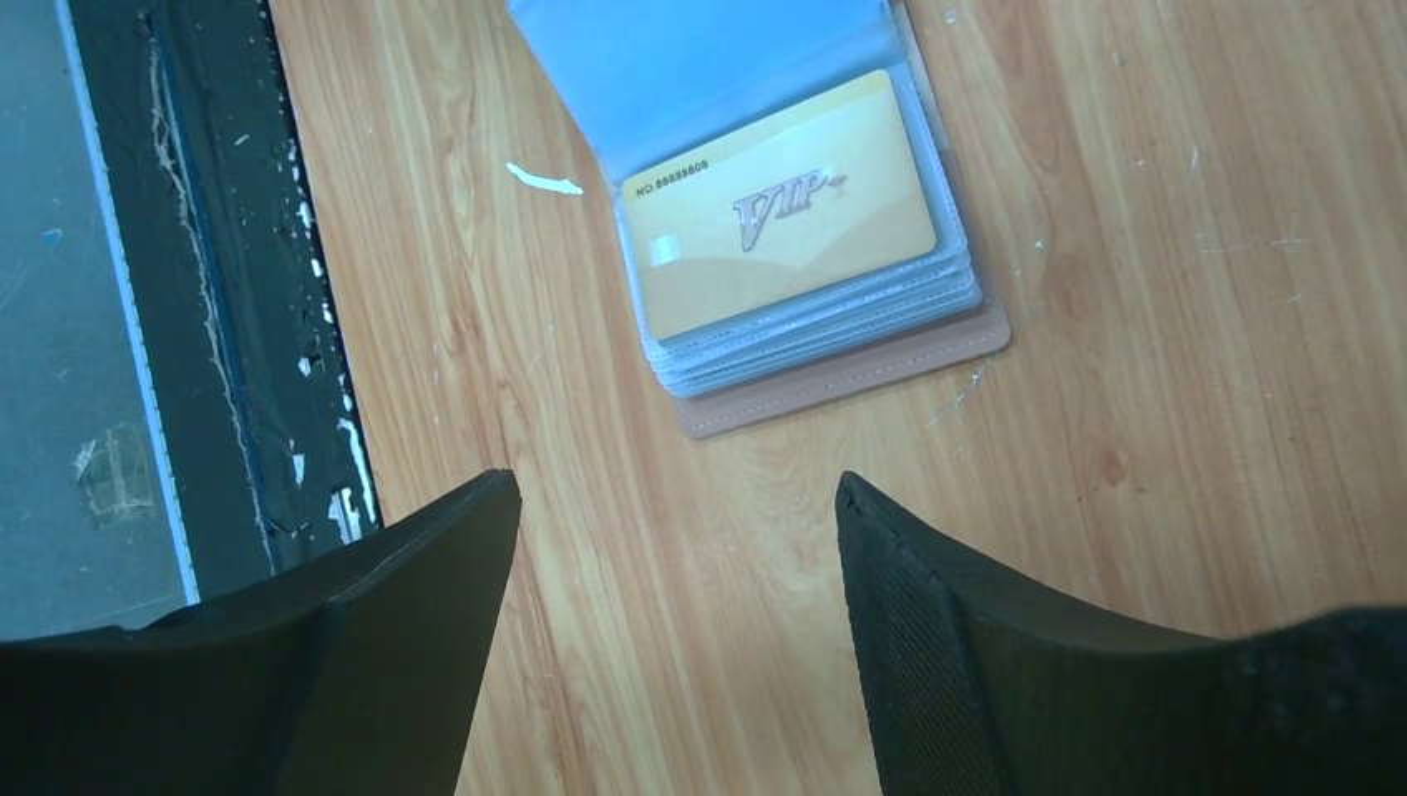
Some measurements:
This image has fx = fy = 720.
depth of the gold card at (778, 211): 7.9 inches
